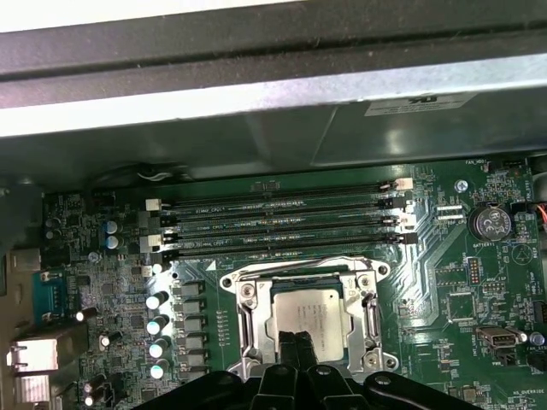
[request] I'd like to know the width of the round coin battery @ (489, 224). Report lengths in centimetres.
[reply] 2.3 cm.
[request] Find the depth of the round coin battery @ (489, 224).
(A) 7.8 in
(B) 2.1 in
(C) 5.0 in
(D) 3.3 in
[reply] A
